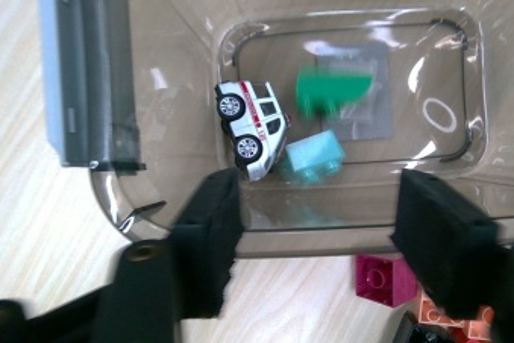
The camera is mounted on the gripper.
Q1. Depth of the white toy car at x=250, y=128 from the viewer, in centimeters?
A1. 20 centimeters.

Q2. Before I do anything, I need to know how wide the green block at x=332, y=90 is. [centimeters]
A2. 5 centimeters.

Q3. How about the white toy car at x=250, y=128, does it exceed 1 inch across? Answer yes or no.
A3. Yes.

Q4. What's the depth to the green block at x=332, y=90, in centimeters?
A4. 23 centimeters.

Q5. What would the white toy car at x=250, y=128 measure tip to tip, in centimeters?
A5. 6 centimeters.

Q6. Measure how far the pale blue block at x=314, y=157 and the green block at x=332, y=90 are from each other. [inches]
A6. 2 inches.

